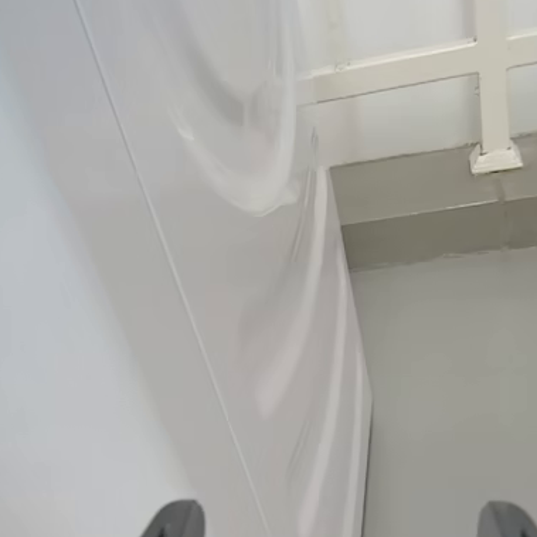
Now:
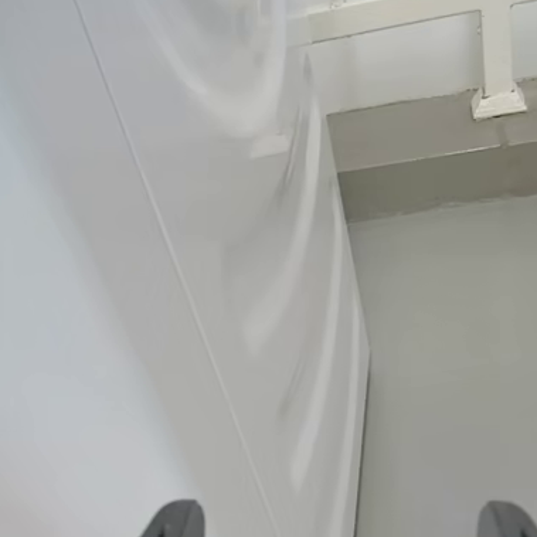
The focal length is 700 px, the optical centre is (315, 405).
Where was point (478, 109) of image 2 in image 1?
[476, 165]
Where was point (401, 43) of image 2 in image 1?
[403, 102]
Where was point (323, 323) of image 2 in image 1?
[328, 378]
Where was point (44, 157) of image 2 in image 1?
[88, 260]
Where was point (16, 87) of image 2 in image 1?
[66, 202]
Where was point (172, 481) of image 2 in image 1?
hidden
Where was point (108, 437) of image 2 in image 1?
[133, 498]
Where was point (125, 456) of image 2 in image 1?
[147, 516]
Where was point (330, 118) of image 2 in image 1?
[334, 170]
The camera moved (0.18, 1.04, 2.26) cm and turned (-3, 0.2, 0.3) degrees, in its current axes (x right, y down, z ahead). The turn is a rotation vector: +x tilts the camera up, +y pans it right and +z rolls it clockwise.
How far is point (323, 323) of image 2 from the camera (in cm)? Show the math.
Same point in image 1: (328, 378)
Lens distortion: small
Without the rotation = (328, 378) rotated by (3, -0.2, -0.3) degrees = (325, 341)
Shift in y = 341 - 323 = 18 px
Pixels from centre = 341 - 405 = -64 px
Depth = (focal length * move down - pixels from centre * move ahead) / shift = (700 * 1.04 - (-64) * 2.26) / 18 = (728 - (-144.64)) / 18 = 872.64 / 18 = 48.5 cm
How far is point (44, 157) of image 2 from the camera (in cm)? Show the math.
Same point in image 1: (88, 260)
Lens distortion: small
Without the rotation = (88, 260) rotated by (3, -0.2, -0.3) degrees = (82, 222)
Shift in y = 222 - 157 = 65 px
Pixels from centre = 222 - 405 = -183 px
Depth = (focal length * move down - pixels from centre * move ahead) / shift = (700 * 1.04 - (-183) * 2.26) / 65 = (728 - (-413.58)) / 65 = 1141.58 / 65 = 17.6 cm
